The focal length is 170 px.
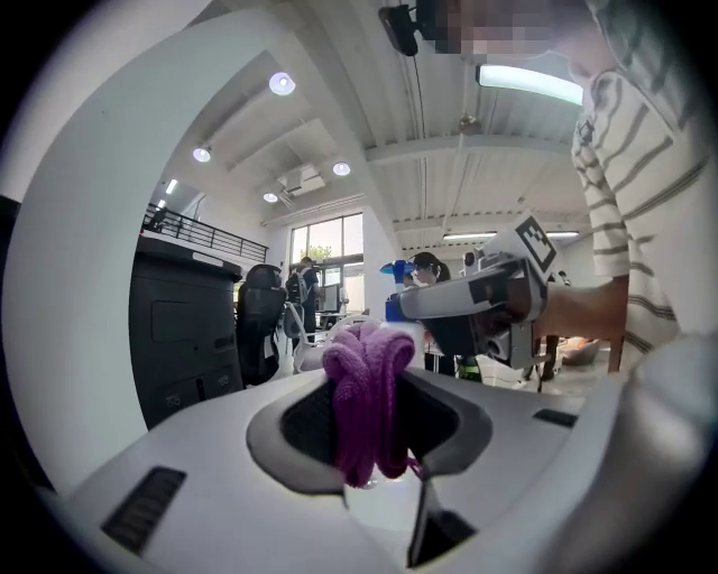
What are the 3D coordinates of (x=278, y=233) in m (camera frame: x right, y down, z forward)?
(-3.332, -2.081, 6.307)

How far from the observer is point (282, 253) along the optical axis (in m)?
6.161

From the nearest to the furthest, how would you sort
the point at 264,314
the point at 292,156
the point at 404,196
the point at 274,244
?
the point at 264,314, the point at 404,196, the point at 292,156, the point at 274,244

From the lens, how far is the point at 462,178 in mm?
2004

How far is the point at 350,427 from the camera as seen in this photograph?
0.073 m

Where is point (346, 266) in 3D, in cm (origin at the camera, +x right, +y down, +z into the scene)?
(-50.9, -63.2, 561.7)

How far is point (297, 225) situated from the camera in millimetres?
6344

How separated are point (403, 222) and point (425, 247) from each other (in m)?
1.896

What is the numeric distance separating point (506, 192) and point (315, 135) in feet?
15.514

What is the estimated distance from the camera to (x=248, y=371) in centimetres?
94.2

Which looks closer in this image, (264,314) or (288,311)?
(264,314)

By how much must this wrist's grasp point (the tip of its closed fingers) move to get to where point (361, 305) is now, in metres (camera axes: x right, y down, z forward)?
(0.006, 0.597, 5.247)

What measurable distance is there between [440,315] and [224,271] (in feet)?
2.382

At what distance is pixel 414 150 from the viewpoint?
1497 mm

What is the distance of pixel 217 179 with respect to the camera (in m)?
3.847

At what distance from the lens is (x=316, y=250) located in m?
6.052

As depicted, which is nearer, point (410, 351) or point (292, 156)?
point (410, 351)

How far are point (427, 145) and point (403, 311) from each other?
2121 mm

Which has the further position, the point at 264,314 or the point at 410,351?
the point at 264,314

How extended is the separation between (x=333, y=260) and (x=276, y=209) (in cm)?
333.3

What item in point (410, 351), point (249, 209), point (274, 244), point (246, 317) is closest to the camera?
point (410, 351)

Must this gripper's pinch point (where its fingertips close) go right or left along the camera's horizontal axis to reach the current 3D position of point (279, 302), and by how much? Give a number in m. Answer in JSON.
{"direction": "left", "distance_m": 0.635}

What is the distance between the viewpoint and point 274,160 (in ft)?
14.044

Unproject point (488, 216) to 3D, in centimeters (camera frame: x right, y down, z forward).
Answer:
(262.3, -141.1, 288.5)

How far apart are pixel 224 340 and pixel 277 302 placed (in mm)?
650

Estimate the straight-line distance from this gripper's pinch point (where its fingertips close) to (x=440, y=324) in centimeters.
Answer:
9.8

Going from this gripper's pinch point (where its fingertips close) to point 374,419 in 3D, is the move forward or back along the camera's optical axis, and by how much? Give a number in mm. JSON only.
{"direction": "back", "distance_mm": 36}
